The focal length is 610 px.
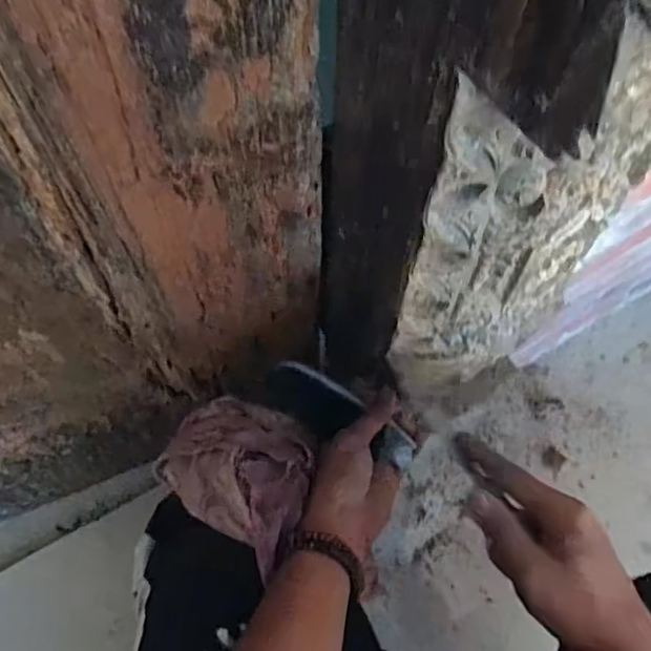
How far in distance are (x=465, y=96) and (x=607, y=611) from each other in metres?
0.32

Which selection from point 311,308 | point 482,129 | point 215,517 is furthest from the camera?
point 311,308

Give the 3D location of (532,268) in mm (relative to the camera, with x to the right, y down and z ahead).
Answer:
(131, -36, 387)

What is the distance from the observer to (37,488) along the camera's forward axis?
2.267 ft

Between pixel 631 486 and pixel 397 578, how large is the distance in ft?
1.02

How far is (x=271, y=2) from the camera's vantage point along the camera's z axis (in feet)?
1.00

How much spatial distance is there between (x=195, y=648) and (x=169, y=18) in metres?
0.40

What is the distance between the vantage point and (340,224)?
475 millimetres

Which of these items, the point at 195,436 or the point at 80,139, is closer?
the point at 80,139

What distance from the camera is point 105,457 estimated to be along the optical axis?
2.293 ft

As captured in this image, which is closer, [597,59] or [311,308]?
[597,59]

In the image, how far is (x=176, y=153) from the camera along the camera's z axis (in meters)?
0.36

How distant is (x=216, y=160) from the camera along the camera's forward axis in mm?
384

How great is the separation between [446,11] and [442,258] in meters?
0.16

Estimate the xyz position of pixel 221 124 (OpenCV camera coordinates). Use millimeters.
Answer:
(-61, -118, 361)

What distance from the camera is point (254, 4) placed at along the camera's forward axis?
11.95 inches

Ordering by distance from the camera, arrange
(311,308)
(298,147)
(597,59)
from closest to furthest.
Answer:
(597,59) → (298,147) → (311,308)

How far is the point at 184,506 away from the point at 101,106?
31.1 cm

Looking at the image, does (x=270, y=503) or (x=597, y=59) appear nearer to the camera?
(x=597, y=59)

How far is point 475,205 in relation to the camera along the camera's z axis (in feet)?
1.07

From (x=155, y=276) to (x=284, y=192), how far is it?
11.6 centimetres

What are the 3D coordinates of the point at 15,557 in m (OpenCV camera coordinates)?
(-0.361, 0.270, 0.715)

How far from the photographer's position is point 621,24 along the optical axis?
0.599ft
